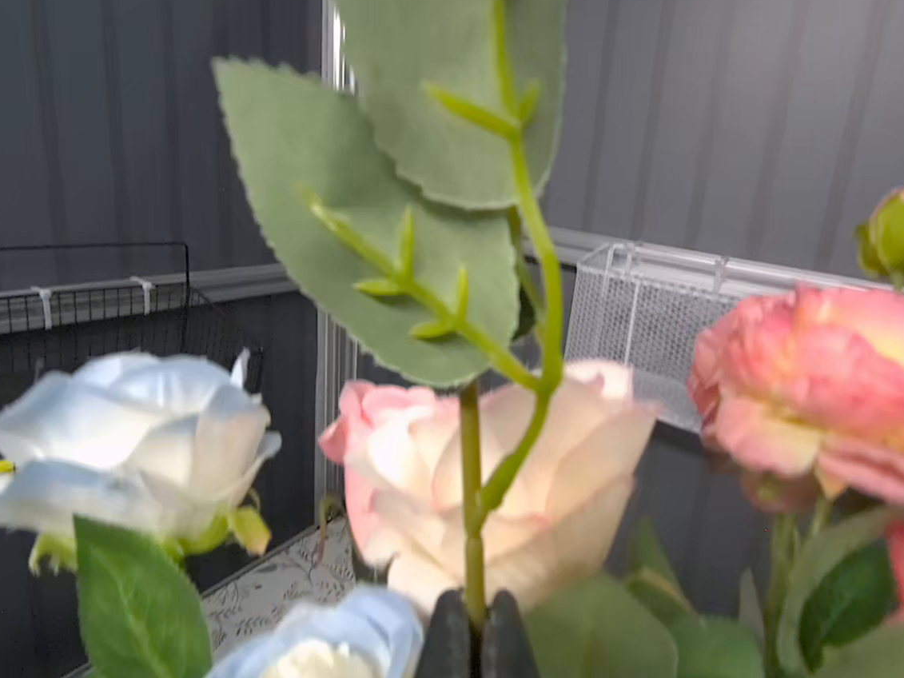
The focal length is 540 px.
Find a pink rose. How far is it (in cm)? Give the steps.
Location: (839, 384)
Edges: (855, 486), (879, 290)
Size in pixels = √((879 - 855)² + (486 - 290)²) = 197 px
Real size ≈ 4.8 cm
Depth = focal length · real size / size in pixels = 540 · 4.8 / 197 = 13.2 cm
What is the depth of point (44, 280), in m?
0.526
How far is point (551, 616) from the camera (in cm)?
11.2
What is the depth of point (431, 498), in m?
0.132
